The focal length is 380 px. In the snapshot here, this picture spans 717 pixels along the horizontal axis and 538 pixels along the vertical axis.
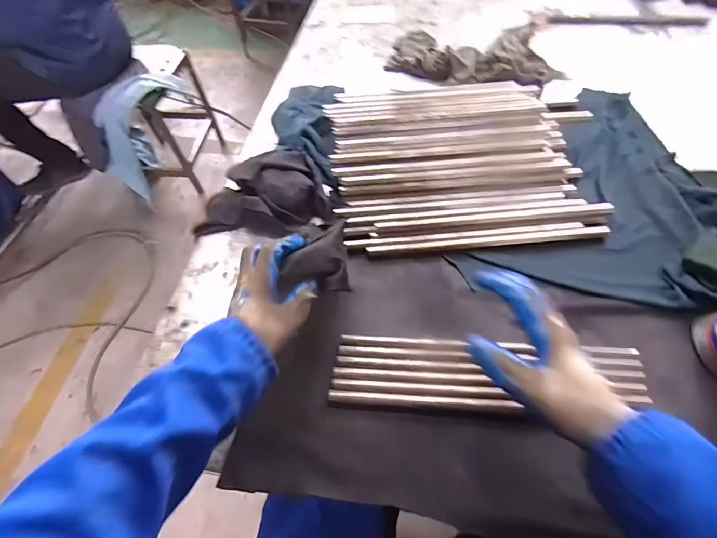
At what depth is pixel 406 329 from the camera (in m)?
0.48

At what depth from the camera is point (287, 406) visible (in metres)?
0.45

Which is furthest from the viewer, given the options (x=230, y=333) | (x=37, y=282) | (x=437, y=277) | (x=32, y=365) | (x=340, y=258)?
(x=37, y=282)

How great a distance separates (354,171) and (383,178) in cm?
5.0

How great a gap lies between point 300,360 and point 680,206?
0.59 metres

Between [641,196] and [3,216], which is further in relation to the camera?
[3,216]

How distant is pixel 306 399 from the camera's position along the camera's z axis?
45.8 cm

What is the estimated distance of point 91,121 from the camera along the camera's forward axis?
52.93 inches

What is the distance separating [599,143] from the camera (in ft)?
2.12

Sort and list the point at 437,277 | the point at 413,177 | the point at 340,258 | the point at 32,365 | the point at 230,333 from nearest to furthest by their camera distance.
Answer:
the point at 230,333
the point at 340,258
the point at 437,277
the point at 413,177
the point at 32,365

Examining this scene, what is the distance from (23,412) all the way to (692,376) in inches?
66.23

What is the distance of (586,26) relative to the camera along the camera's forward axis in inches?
34.46

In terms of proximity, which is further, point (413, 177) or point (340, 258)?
point (413, 177)

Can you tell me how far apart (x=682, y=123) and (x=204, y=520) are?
141.4 cm

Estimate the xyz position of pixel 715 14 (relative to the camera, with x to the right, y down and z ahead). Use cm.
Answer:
(86.0, -61.4, 90.5)

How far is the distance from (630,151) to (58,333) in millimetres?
1686

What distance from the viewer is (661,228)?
0.54 m

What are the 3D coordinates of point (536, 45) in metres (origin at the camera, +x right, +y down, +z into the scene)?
(0.419, -0.525, 0.884)

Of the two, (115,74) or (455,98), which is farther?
(115,74)

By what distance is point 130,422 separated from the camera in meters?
0.30

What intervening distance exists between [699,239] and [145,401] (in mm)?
694

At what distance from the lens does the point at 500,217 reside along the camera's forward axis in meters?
0.56

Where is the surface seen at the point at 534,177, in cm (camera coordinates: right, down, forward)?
(27.7, -14.4, 59.2)
